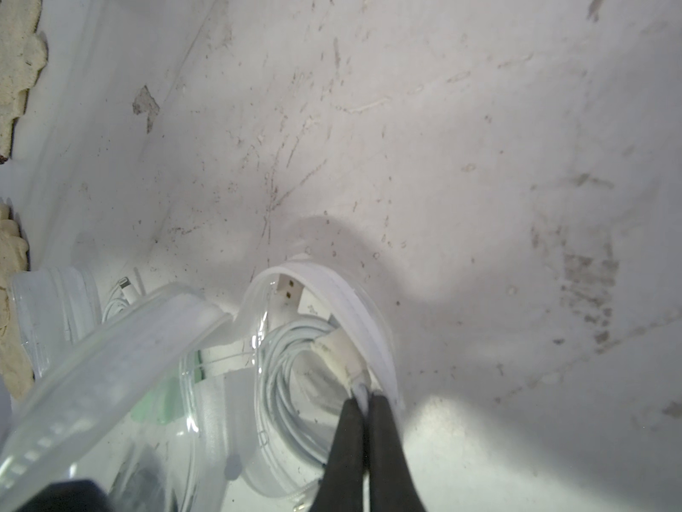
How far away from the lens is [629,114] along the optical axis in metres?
0.068

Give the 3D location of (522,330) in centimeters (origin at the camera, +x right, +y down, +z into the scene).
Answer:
(5.8, 2.2, 8.7)

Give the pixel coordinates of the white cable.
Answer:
(287, 354)

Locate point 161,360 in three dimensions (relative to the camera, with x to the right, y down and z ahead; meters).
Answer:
(-0.047, 0.026, 0.081)

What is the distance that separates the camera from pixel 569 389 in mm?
81

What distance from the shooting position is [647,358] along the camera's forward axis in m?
0.071

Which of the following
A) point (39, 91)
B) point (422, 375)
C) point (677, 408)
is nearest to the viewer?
point (677, 408)

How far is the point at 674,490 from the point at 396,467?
7.6 cm

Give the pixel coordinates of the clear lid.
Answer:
(128,350)

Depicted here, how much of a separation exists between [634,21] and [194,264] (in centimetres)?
21.2

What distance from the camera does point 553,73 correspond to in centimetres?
7.7

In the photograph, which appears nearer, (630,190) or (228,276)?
(630,190)

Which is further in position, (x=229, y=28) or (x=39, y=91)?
(x=39, y=91)

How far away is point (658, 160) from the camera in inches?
2.60

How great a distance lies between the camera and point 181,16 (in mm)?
171

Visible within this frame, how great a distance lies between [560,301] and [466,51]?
79mm

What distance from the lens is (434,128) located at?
97 mm

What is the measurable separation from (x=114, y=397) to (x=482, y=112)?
125 millimetres

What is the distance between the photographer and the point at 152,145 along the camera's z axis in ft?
0.657
